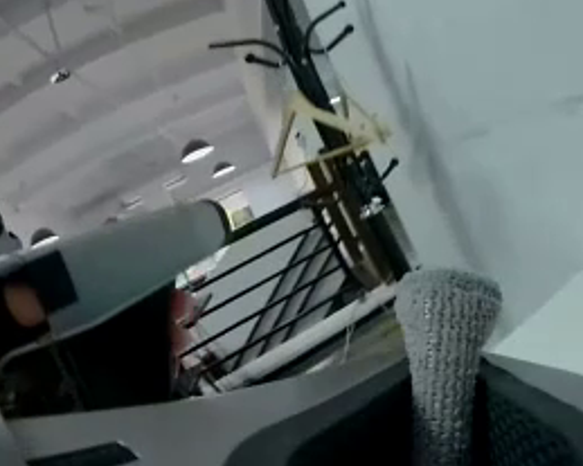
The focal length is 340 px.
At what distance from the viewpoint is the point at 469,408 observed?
81 millimetres

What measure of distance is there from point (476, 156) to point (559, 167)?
0.227 metres

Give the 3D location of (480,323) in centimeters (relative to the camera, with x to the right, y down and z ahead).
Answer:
(5.1, 2.7, 8.5)

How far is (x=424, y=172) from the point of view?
899 millimetres

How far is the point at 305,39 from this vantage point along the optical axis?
0.733m

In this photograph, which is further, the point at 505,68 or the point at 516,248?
the point at 516,248

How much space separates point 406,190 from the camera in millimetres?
1097

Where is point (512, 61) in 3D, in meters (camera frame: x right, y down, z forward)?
(0.313, -0.263, 0.397)

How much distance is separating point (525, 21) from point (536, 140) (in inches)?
7.53

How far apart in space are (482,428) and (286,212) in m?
2.462

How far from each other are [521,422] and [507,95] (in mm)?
546

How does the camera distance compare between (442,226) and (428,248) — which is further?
(428,248)

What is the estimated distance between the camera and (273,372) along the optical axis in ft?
8.407

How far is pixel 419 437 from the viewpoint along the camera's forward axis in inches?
3.38

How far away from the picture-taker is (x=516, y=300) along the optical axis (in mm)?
733

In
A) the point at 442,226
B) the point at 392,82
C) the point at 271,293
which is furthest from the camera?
the point at 271,293

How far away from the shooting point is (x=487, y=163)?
0.587m

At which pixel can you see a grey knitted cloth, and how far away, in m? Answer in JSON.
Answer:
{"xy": [442, 460], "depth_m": 0.081}
